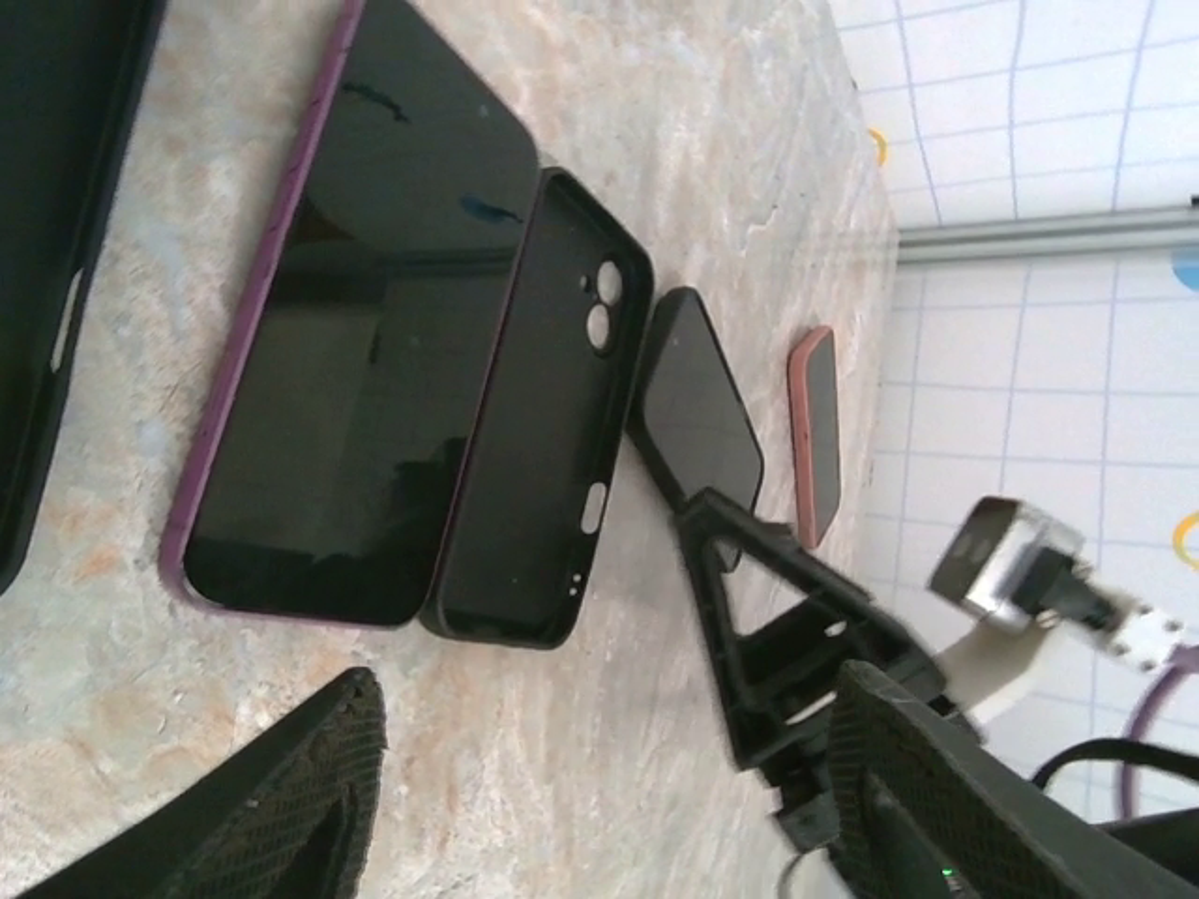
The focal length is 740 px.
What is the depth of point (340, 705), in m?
0.08
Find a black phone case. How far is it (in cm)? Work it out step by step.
Location: (510, 581)
Opposite edges: (492, 641), (610, 213)
Apparent size = sqrt((610 - 492)^2 + (641 - 213)^2) = 444 px
Actual size: about 15.1 cm
Distance = focal length * actual size / apparent size = 740 * 15.1 / 444 = 25.2 cm
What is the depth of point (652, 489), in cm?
32.2
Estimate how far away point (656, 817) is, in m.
0.35
